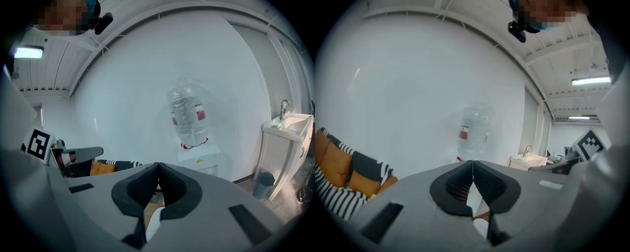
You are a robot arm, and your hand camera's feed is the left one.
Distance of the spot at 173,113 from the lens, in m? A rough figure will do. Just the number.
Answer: 0.51
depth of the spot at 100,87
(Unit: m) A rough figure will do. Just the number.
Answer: 1.01
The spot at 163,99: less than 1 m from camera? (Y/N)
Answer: Y
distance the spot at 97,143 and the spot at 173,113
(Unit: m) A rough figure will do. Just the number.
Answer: 1.59
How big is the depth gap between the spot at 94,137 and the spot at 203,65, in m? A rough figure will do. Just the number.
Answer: 0.69
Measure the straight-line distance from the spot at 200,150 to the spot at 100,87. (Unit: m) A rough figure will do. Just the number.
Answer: 1.65
